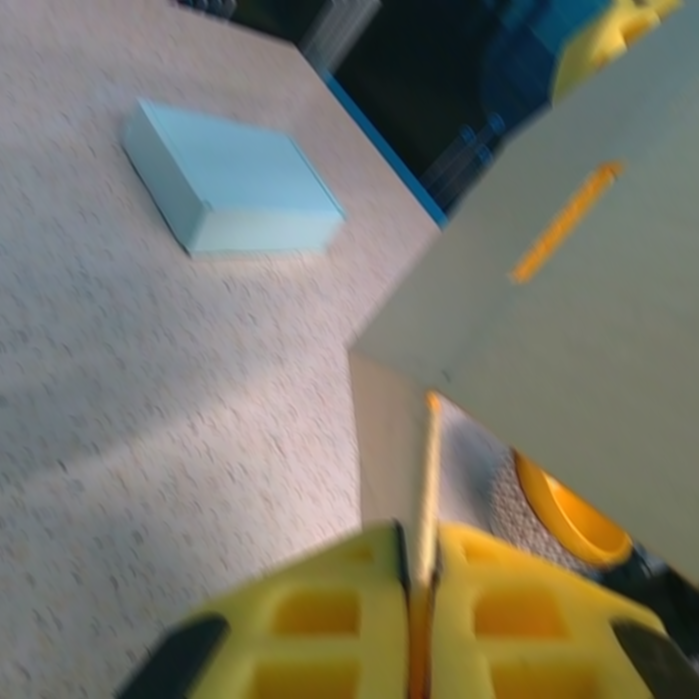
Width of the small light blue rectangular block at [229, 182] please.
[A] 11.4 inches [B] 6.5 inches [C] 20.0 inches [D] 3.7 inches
[B] 6.5 inches
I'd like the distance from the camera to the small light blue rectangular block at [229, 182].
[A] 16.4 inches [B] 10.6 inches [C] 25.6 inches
[A] 16.4 inches
